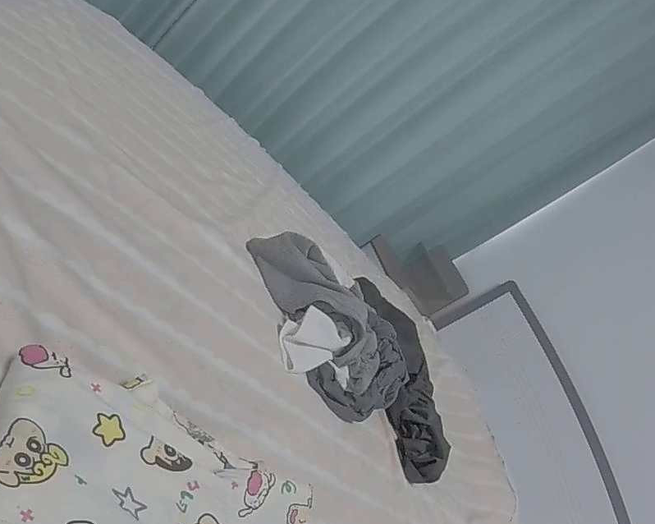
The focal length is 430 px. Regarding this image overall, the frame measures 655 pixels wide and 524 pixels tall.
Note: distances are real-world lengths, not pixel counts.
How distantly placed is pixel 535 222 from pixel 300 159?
1228 mm

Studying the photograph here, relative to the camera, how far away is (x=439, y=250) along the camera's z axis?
7.628ft

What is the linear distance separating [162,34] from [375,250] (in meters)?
1.327

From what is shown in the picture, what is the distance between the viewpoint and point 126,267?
43.6 centimetres

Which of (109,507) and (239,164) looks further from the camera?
(239,164)

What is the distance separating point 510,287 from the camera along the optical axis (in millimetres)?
2059

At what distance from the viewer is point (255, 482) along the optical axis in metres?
0.332

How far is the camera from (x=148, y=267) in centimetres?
46.9

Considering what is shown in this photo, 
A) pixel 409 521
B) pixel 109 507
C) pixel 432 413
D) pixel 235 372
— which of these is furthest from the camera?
pixel 432 413

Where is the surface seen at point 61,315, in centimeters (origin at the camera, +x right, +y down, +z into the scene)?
(-22.2, 3.5, 31.4)

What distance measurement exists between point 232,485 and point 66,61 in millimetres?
753

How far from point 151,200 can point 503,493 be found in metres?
1.331

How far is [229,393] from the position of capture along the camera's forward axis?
0.453m

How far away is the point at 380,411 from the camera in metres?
0.857

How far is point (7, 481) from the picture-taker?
15.9 cm

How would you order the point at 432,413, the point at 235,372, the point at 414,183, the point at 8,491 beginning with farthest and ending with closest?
the point at 414,183 > the point at 432,413 > the point at 235,372 > the point at 8,491

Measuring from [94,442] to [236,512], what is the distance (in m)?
0.145

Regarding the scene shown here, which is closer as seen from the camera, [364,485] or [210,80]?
[364,485]

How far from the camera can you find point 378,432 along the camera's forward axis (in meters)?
0.787

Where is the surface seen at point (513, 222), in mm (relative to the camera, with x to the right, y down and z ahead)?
(950, -230, 2296)

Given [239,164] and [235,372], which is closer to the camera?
[235,372]

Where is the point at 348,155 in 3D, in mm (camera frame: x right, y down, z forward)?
(93, -426, 1823)

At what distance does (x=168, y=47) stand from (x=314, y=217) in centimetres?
74.5
